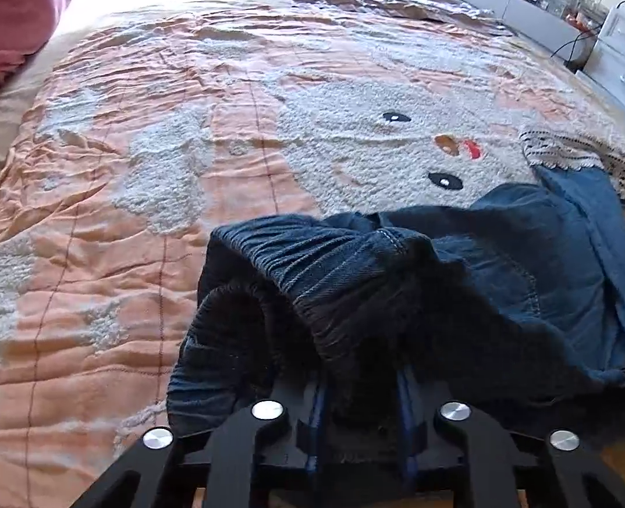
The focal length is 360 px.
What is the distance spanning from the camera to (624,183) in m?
0.307

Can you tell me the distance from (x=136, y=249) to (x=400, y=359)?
0.602 feet

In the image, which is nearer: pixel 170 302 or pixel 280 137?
pixel 170 302

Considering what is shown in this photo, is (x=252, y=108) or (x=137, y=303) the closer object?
(x=137, y=303)

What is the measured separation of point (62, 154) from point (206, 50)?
0.274m

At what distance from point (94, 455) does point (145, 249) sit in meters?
0.131

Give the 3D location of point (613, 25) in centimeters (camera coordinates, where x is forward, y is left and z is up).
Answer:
(90.4, -127.1, 103.6)

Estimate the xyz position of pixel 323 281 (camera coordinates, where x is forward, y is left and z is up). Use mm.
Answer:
(111, -3, -9)

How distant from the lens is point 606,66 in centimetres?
102.6

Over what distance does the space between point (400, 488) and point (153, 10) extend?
0.894 metres

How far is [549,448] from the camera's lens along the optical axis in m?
0.058

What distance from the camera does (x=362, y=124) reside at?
0.347m

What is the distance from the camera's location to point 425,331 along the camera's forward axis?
0.123 metres

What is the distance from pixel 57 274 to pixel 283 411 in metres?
0.203

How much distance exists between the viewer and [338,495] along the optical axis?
128 mm

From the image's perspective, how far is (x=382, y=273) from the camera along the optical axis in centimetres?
11.2

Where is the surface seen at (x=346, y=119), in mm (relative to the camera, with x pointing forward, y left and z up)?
(347, -32, 137)

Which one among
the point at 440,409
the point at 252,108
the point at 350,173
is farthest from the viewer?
the point at 252,108

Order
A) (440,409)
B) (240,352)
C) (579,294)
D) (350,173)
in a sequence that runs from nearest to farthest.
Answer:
(440,409), (240,352), (579,294), (350,173)

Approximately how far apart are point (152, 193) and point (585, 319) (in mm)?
313

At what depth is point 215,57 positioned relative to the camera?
0.430m

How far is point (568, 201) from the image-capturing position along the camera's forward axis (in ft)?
0.838

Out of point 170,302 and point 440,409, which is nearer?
point 440,409
